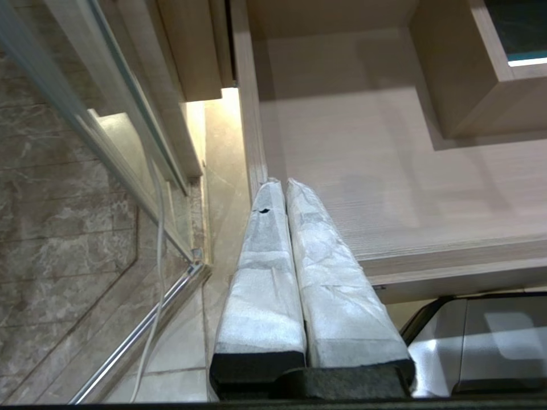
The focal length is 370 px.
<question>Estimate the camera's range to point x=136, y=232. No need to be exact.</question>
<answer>About 69 cm.</answer>
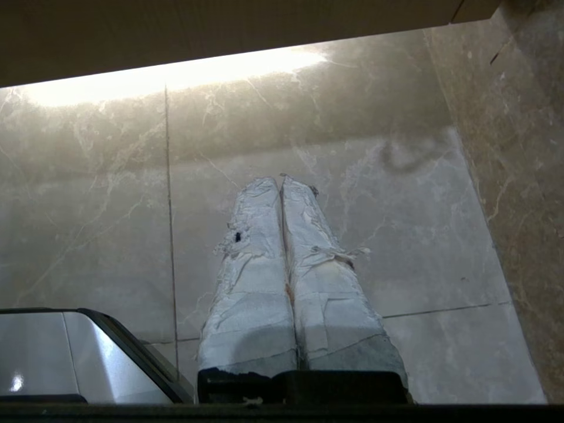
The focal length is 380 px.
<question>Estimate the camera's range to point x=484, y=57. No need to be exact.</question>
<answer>About 63 cm.</answer>
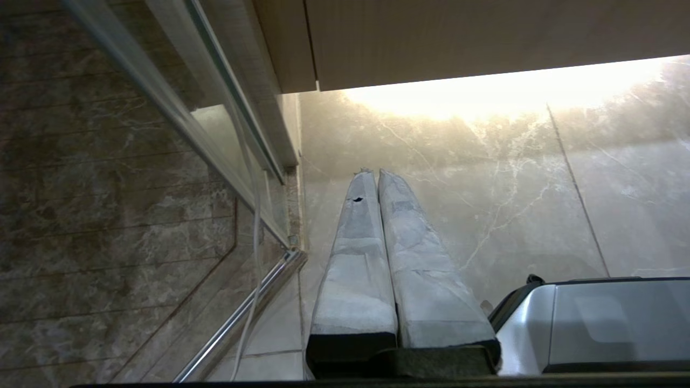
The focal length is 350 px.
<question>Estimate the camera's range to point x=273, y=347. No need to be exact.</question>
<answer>About 62 cm.</answer>
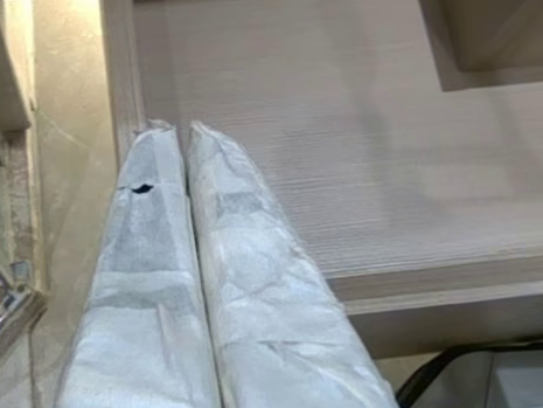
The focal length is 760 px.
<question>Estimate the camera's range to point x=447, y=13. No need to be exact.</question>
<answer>About 61 cm.</answer>
